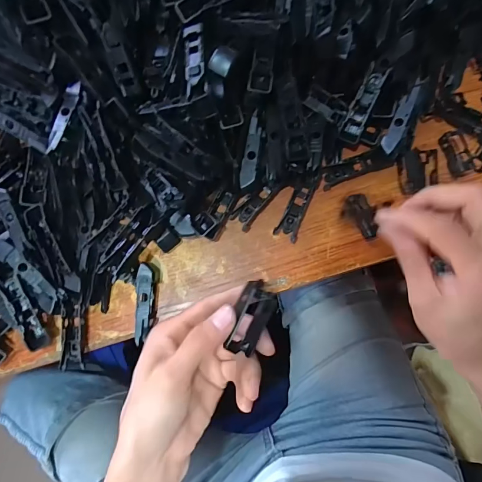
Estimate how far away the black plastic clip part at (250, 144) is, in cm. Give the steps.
Edge pixels: (257, 109), (244, 188)
Physical size ≈ 6.7 cm
Size in the image = √((257 - 244)² + (188 - 109)²) = 80 px
Focal length ≈ 350 px
Depth = focal length · physical size / size in the image = 350 · 6.7 / 80 = 29.3 cm
